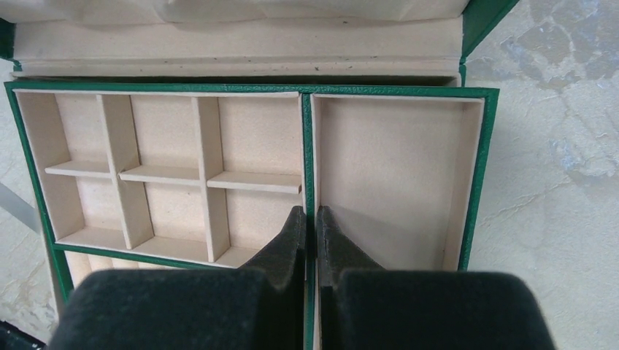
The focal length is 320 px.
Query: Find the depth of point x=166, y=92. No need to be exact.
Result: about 14 centimeters
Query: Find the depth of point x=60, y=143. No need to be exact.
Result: about 17 centimeters
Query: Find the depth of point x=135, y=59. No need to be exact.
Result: about 15 centimeters
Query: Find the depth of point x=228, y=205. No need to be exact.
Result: about 16 centimeters
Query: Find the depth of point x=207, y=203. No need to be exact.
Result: about 15 centimeters
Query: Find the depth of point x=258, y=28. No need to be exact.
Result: about 15 centimeters
